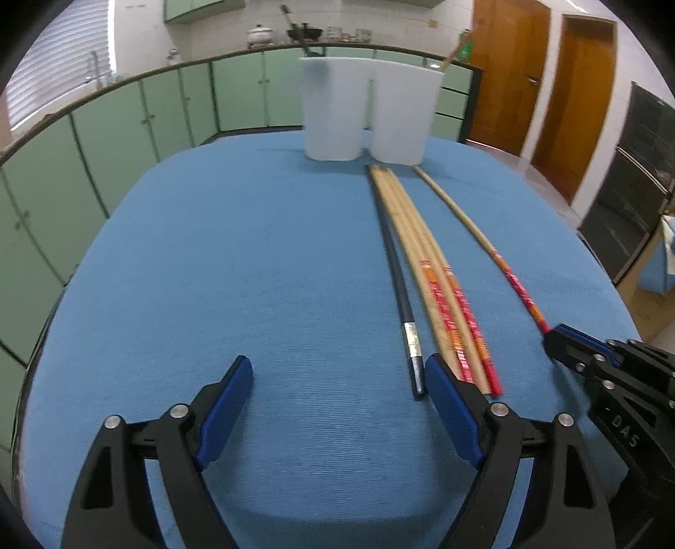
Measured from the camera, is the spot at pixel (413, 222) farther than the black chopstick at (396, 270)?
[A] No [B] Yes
[B]

